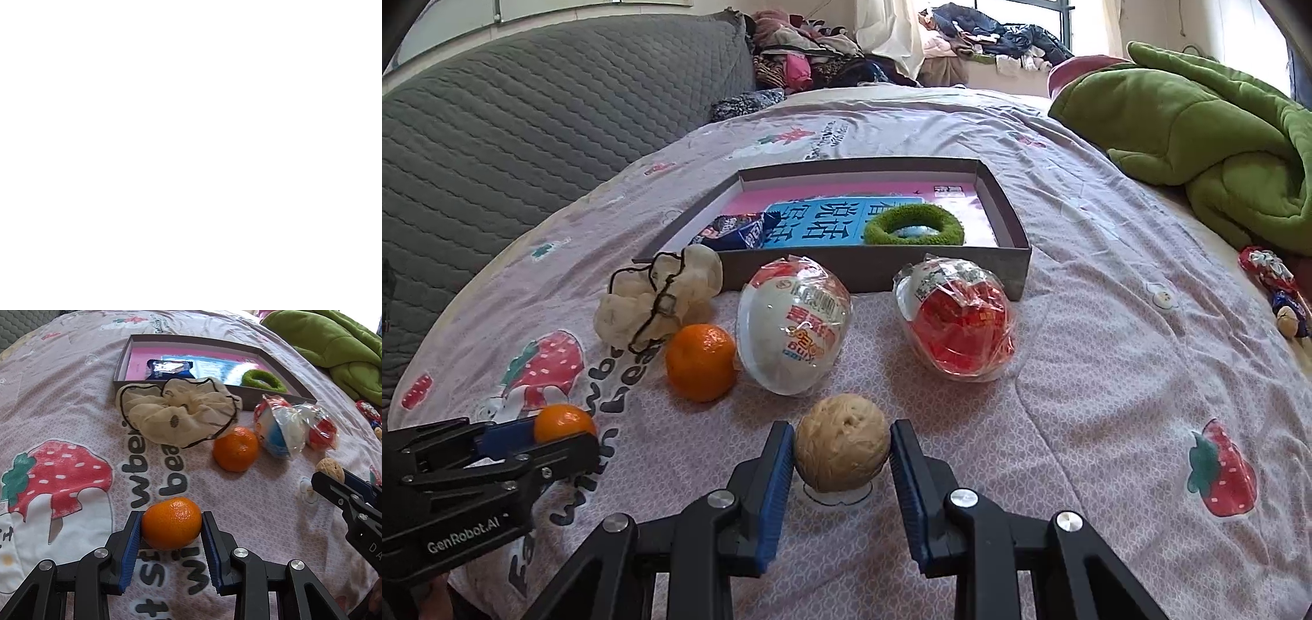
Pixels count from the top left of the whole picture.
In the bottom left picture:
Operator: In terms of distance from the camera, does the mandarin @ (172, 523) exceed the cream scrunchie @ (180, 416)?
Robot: nope
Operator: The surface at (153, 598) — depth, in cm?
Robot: approx. 9.8 cm
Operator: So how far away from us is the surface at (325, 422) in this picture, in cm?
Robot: approx. 18.0 cm
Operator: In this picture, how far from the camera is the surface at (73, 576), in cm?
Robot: approx. 5.9 cm
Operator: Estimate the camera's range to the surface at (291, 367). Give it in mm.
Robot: approx. 428 mm
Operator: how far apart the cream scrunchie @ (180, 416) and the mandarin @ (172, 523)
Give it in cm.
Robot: approx. 7.9 cm
